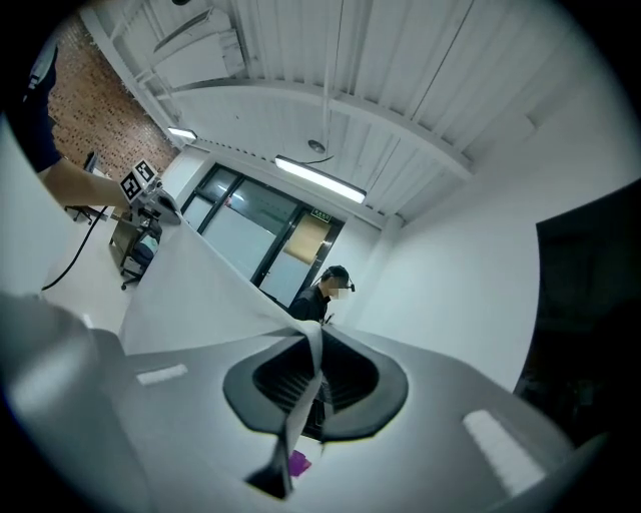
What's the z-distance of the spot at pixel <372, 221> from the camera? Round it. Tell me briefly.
2.4 meters from the camera.
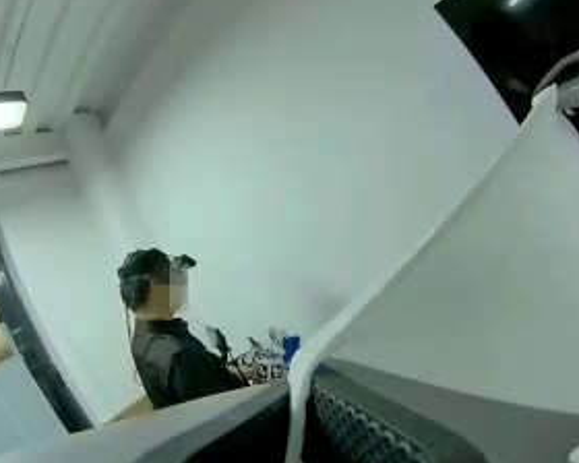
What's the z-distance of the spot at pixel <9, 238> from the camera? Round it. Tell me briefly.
1.5 meters from the camera.
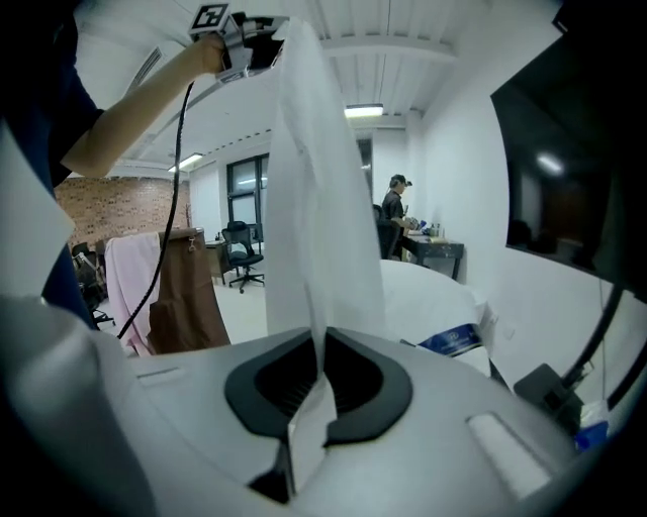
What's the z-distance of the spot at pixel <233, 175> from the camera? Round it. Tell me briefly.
3.3 meters from the camera.
